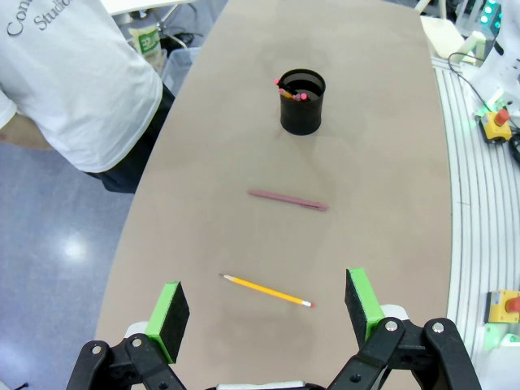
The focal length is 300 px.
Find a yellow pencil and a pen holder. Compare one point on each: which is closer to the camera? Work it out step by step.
Yellow pencil: pixel (233, 279), depth ≈ 46.8 cm
Pen holder: pixel (301, 119), depth ≈ 51.6 cm
Depths: 46.8 < 51.6
Closer: yellow pencil
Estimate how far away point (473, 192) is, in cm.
61.9
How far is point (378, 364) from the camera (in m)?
0.08
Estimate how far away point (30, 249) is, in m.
1.56
